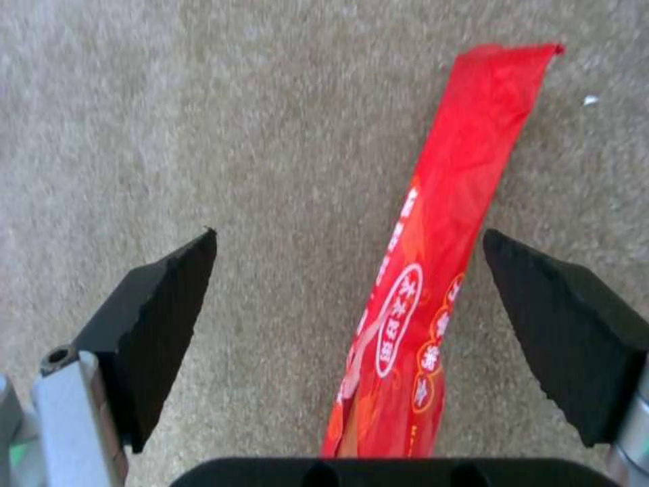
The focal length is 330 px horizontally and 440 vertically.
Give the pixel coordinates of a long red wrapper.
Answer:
(433, 258)

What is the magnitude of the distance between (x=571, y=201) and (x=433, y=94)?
0.091 meters

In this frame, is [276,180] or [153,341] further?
[276,180]

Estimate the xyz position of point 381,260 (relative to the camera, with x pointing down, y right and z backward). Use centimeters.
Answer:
(0.9, 3.5, -20.9)

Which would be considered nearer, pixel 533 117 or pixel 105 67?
pixel 533 117

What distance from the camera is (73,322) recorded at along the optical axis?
0.889 feet

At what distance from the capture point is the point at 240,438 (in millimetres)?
228

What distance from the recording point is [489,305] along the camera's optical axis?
0.633 ft

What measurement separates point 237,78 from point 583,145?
0.737 ft

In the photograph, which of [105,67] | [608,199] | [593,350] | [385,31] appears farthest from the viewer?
[105,67]

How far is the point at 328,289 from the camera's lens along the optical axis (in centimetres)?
21.7

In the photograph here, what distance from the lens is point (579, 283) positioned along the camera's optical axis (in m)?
0.086

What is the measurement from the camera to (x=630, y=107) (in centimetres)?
17.9

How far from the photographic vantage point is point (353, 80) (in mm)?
220

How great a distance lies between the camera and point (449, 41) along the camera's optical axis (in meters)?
0.205

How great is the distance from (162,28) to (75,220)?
0.142 meters

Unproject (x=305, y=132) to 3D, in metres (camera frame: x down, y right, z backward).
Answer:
(-0.057, -0.014, -0.227)
